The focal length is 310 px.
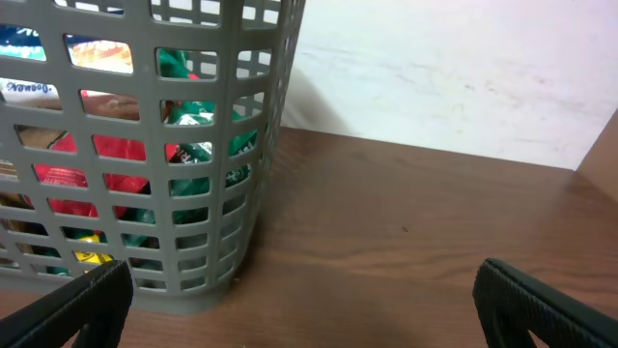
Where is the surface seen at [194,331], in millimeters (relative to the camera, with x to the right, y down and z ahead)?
(-89, 126, 248)

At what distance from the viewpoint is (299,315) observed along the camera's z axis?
27.3 centimetres

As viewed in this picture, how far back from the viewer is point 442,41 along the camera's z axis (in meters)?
0.531

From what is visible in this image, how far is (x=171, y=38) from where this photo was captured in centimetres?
12.4

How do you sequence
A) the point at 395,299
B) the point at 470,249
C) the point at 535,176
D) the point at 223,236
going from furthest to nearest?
the point at 535,176
the point at 470,249
the point at 395,299
the point at 223,236

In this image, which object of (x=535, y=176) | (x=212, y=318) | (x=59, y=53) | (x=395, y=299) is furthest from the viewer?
(x=535, y=176)

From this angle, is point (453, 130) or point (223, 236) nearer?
point (223, 236)

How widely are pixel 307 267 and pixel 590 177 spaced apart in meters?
0.623

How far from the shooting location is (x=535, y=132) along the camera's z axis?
1.974 ft

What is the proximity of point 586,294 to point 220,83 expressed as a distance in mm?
437

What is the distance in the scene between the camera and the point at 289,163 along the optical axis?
49.9 cm

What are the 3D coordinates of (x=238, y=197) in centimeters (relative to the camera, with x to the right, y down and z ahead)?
(-4.6, 1.7, 21.4)

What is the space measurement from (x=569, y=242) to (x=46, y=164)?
56.4 centimetres

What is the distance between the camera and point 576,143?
60.6 cm

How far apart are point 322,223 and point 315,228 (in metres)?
0.013

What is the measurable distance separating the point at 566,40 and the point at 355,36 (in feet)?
1.152

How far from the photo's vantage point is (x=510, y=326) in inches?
2.84

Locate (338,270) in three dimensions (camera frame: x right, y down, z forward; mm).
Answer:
(33, 101, 324)

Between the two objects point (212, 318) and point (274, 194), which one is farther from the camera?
point (274, 194)

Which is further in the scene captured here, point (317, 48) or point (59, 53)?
point (317, 48)

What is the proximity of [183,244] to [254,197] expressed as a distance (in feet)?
0.209

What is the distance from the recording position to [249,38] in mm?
140

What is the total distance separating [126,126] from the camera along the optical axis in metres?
0.145
